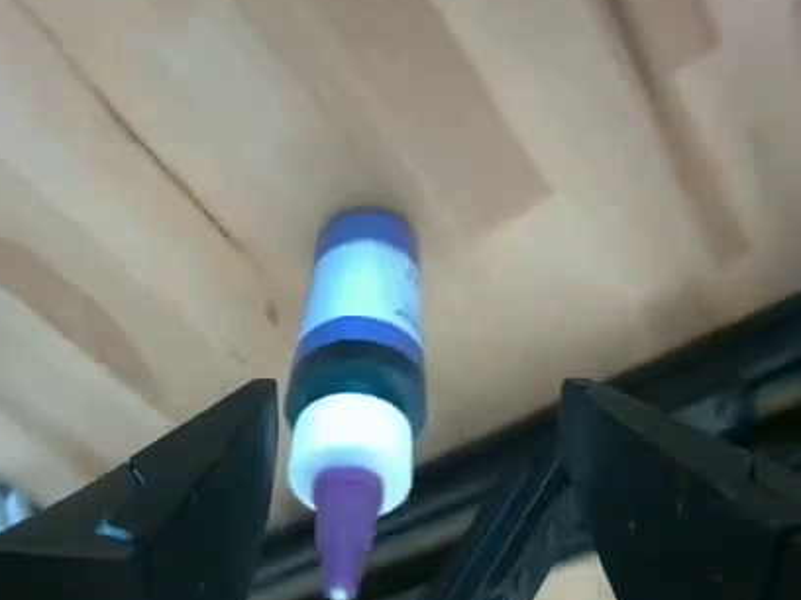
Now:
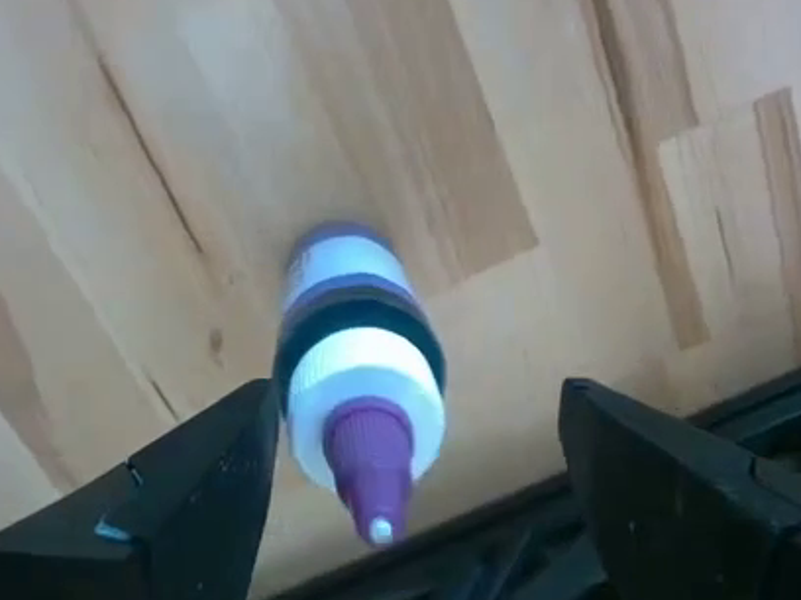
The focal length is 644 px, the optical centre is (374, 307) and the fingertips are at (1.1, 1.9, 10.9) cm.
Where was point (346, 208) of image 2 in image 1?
[359, 191]
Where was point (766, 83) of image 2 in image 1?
out of view
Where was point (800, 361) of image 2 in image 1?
out of view
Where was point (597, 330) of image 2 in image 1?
[624, 259]
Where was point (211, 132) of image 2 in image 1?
[219, 145]
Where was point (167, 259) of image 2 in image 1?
[215, 258]
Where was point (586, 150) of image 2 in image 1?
[592, 92]
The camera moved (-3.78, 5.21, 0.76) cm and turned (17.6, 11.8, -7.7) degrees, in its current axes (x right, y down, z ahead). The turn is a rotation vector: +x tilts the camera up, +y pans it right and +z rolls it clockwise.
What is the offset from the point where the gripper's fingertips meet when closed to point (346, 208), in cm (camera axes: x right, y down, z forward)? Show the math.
In image 1: (359, 191)
Lens distortion: small
Without the rotation = (359, 191) rotated by (-17.6, -11.8, 7.7) degrees = (226, 380)
Disparity in y = 380 - 208 = 172 px
Pixels from centre = 380 - 307 = 73 px
Depth = (focal length * move down - pixels from centre * move ahead) / disparity = (644 * 5.21 - 73 * 0.76) / 172 = (3355.24 - 55.48) / 172 = 3299.76 / 172 = 19.2 cm
Right of the camera = (x - centre x) * depth / focal length = (346 - 374) * 19.2 / 644 = -0.8 cm
Down from the camera = (y - centre y) * depth / focal length = (208 - 307) * 19.2 / 644 = -3.0 cm
From the fingertips = (right, down, depth) - fingertips = (-0.8, -3.0, 19.2) - (1.1, 1.9, 10.9) = (-1.9, -4.9, 8.3) cm
Between the fingers? no
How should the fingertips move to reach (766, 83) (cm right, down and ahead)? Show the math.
In image 1: out of view, so can't triangulate
Depth ≈ 19.1 cm
Right of the camera ≈ 11.8 cm
Down from the camera ≈ -6.8 cm
From the fingertips = (right, down, depth) - fingertips = (11.8, -6.8, 19.1) - (1.1, 1.9, 10.9) = (10.7, -8.7, 8.2) cm
Between the fingers? no
